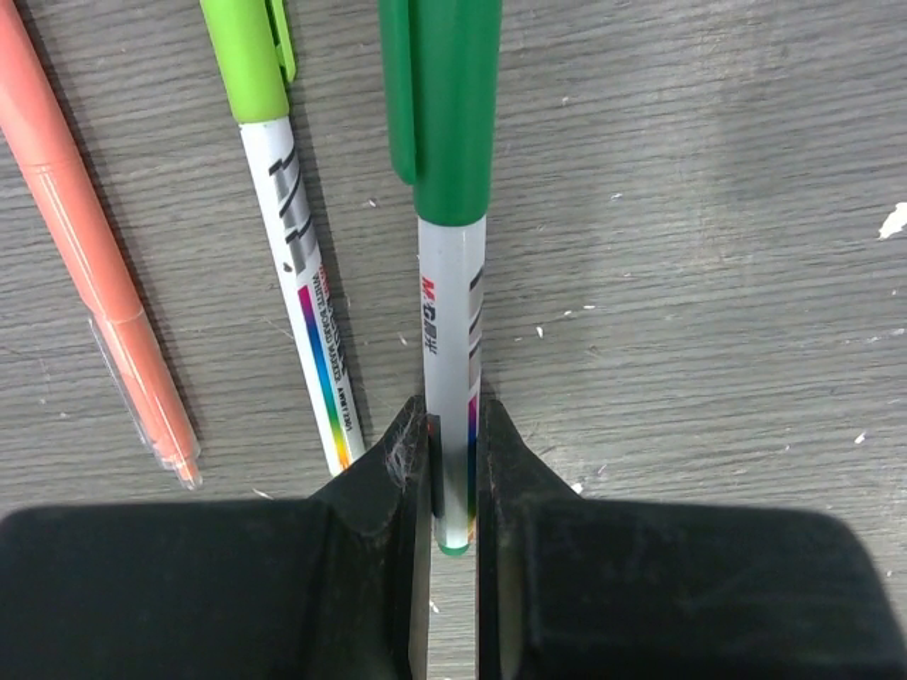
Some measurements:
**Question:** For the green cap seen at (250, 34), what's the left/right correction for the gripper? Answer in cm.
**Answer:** Left: 3.5 centimetres.

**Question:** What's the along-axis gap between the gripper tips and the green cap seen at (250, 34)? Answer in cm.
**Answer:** 2.5 centimetres.

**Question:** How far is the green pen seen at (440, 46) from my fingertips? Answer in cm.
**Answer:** 10.1 centimetres.

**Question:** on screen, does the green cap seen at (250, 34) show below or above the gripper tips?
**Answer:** Above.

